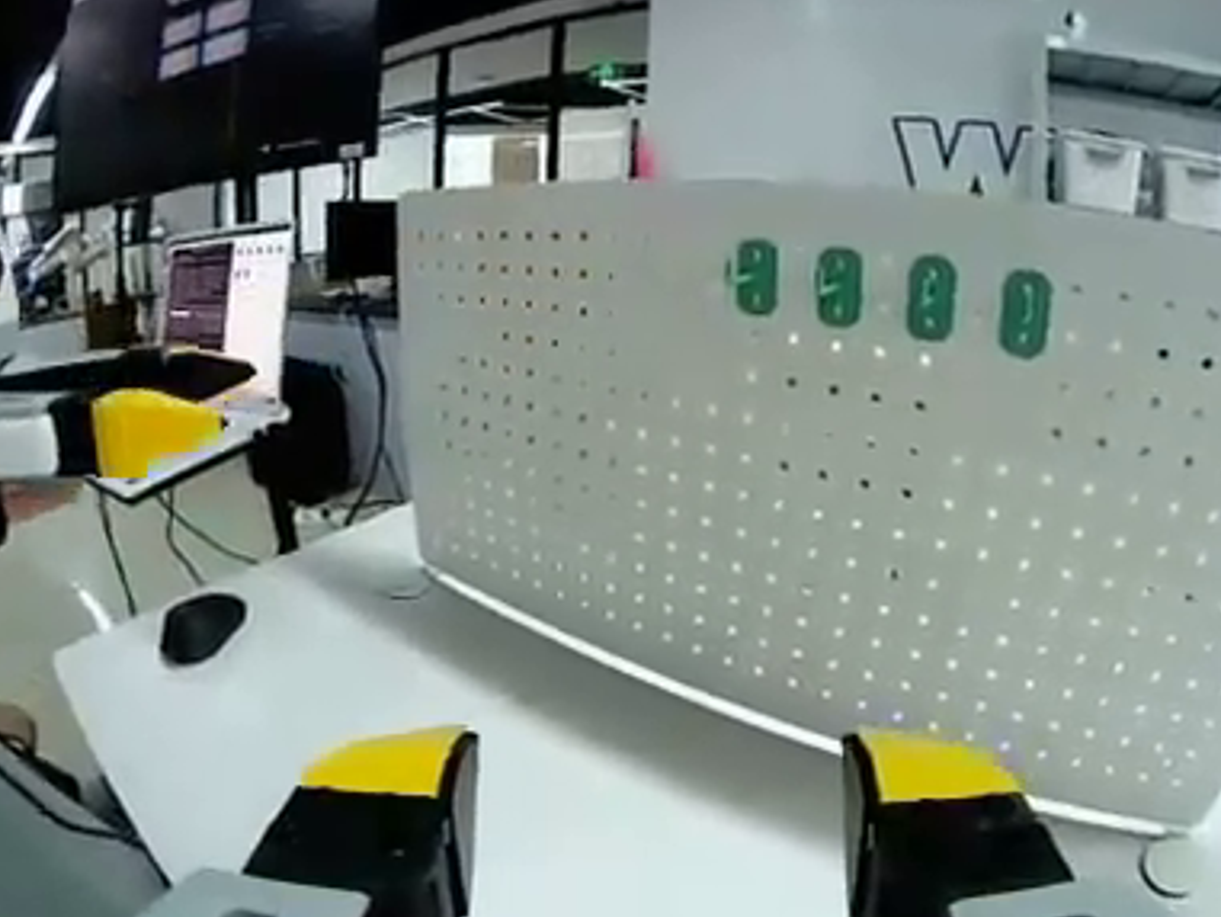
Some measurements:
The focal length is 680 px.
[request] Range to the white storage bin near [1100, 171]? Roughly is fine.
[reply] 1671mm
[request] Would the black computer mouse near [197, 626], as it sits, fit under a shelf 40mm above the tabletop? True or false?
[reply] true
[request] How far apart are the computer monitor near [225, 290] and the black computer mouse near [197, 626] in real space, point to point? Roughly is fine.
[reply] 500mm
